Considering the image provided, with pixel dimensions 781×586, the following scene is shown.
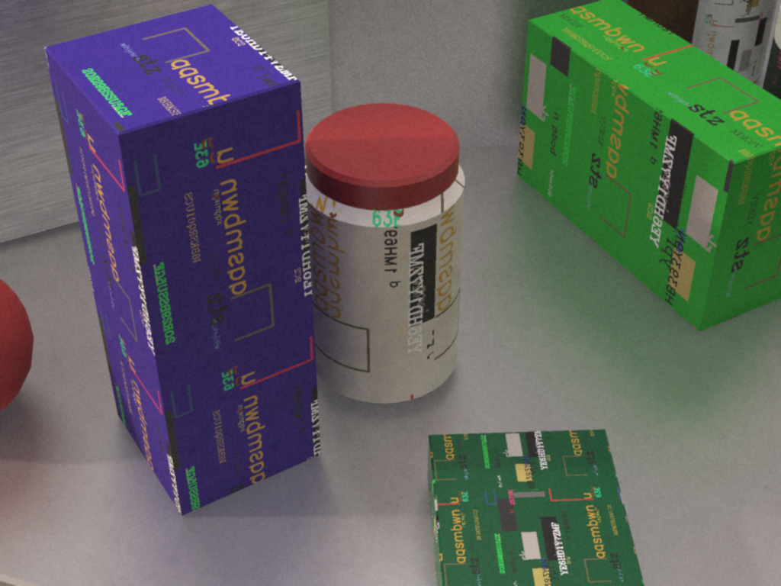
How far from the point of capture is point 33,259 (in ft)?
2.184

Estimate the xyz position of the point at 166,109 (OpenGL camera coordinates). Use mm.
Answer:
(-76, 63, -414)

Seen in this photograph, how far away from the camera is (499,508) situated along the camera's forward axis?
48.8cm

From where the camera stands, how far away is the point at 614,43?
25.27 inches

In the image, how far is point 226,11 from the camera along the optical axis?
2.157ft

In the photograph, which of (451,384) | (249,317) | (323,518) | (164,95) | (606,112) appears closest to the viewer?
(164,95)

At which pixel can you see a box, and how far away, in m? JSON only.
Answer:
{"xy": [195, 245], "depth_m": 0.445}

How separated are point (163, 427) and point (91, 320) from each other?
151 mm

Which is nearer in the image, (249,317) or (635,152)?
(249,317)

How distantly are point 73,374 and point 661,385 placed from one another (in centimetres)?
28.6

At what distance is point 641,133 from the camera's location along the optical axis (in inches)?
23.88

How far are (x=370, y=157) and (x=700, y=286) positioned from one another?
195 millimetres

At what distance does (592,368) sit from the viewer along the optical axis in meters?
0.596

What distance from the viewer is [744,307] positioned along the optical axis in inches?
24.55

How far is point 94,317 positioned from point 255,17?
18.7 cm

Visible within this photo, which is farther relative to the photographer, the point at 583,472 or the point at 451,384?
the point at 451,384

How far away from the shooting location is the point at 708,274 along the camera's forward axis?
1.950ft

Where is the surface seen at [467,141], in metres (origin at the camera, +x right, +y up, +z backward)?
(0.048, 0.094, -0.753)
